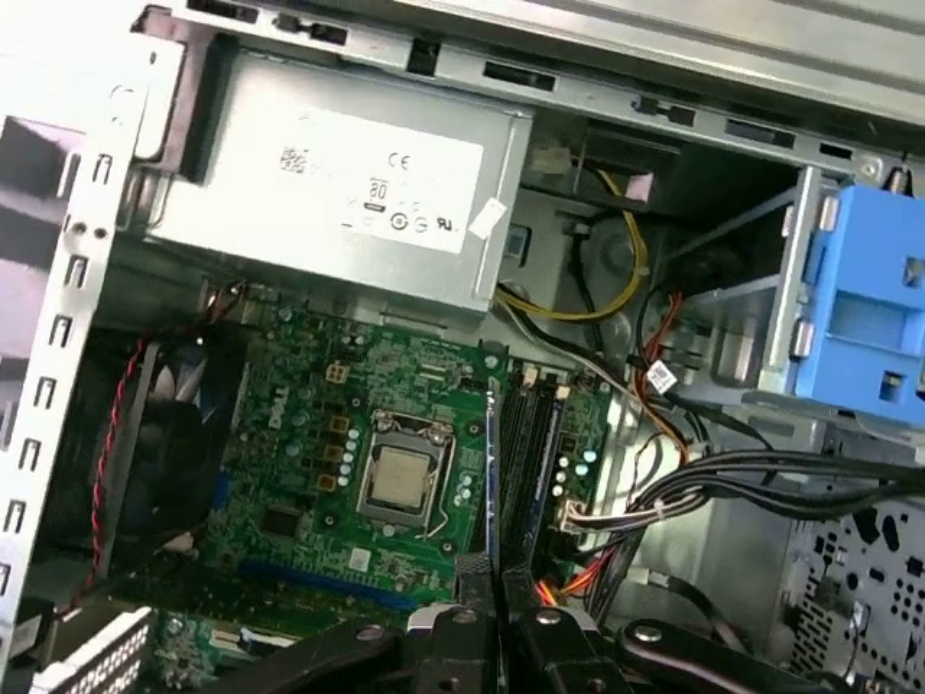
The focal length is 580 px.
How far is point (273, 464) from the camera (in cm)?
35.4
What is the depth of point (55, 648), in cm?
24.6
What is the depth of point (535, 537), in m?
0.340
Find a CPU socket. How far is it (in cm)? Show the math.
Pixel: (409, 461)
Edge pixels: (393, 524), (417, 418)
Span in the image = sqrt((417 - 393)^2 + (524 - 418)^2) = 109 px
Physical span ≈ 6.6 cm
Distance from the camera = focal length * physical span / span in the image = 580 * 6.6 / 109 = 35.1 cm
